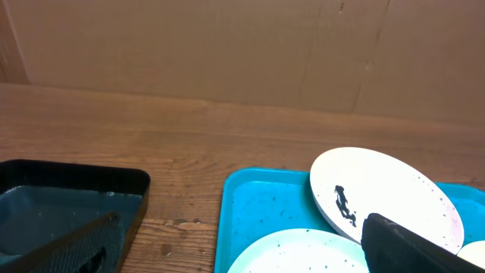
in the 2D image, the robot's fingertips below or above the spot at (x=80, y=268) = above
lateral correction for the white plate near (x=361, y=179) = right
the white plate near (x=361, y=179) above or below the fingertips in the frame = above
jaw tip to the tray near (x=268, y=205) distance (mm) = 238
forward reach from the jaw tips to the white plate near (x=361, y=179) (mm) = 231
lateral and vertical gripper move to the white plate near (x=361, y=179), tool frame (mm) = right 177, down 146
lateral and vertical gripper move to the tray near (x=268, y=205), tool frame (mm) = right 34, down 151
